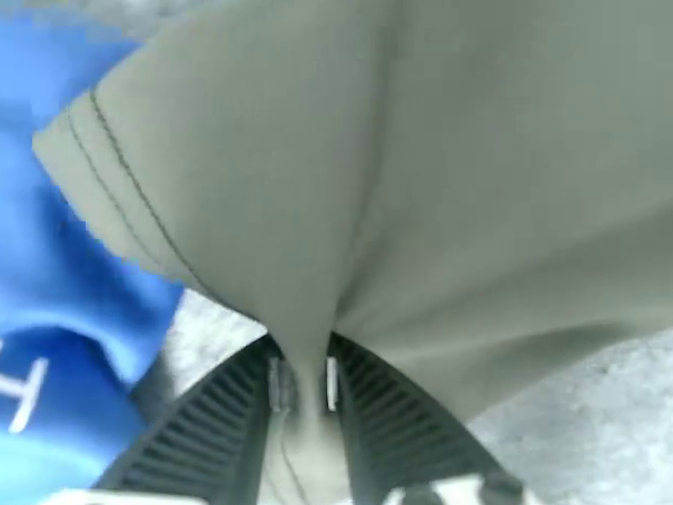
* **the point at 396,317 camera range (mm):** 193
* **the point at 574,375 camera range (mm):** 201
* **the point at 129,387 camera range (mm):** 166
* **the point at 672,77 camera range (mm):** 166
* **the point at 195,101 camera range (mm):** 139
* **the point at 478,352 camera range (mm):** 208
